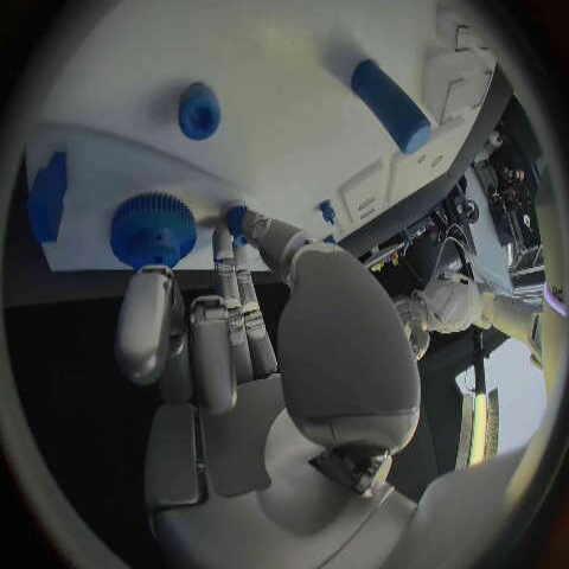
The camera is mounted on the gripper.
Prompt: Can you measure pixel (364, 184) to the blue gear at pixel (152, 229) in centimeters? Answer in JSON.
Response: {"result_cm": 18.8}

Prompt: Can you measure pixel (338, 165) to pixel (272, 168) in centimeters? Answer in JSON.
Response: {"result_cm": 5.9}

Prompt: Can you measure pixel (208, 203) to pixel (176, 262) in centimeters? Answer in JSON.
Response: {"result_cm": 4.2}

